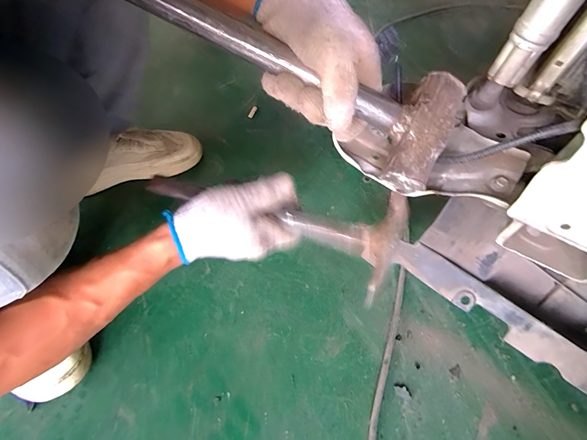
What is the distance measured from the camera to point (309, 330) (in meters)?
0.500

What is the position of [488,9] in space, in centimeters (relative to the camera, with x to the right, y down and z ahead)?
(66.4, -71.7, 108.3)

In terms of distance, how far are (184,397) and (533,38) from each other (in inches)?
22.38

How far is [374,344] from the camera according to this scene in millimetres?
491

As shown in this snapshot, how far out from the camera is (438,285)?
1.474ft

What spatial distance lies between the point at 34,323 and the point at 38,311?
0.033 ft

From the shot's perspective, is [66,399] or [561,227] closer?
[561,227]

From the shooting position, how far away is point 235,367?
0.462 metres

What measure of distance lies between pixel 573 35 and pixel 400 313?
1.332 ft

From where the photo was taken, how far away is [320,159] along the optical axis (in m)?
0.702

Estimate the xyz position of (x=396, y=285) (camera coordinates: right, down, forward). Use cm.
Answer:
(17.6, 11.1, 54.4)

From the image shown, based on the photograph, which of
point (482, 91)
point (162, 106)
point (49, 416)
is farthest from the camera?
point (162, 106)

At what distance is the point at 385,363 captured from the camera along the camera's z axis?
1.552 feet

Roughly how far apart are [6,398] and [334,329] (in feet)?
1.493

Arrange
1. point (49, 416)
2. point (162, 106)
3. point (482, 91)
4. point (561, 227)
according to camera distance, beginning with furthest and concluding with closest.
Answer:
point (162, 106), point (49, 416), point (482, 91), point (561, 227)

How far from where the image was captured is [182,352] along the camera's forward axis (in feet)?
1.552

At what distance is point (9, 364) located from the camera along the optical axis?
0.863 feet

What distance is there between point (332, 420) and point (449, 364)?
0.651 feet

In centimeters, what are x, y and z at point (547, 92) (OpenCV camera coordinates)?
(26.8, -13.4, 33.5)

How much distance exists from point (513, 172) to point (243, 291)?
0.403 m

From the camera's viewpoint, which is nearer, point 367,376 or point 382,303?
point 367,376

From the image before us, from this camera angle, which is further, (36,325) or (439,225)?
(439,225)

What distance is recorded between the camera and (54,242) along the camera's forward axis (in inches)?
7.68
